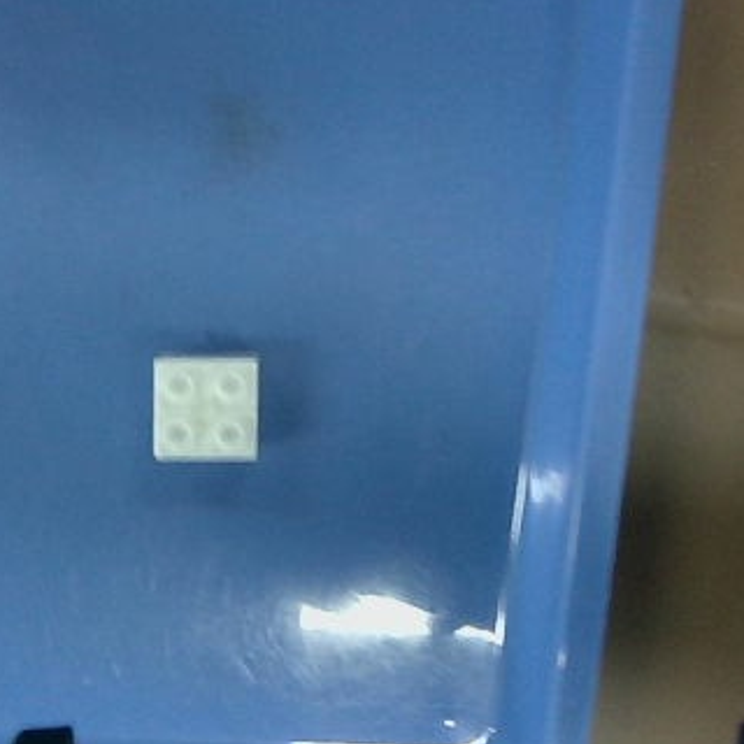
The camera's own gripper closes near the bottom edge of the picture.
> For alignment with the blue tray at (x=287, y=82), what lateral step should the arm take? A rough figure will do.
Left by 1 in.
> How far ahead of the fingertips, along the gripper's axis, is the blue tray at (x=287, y=82)? A rough figure will do.
8 in.
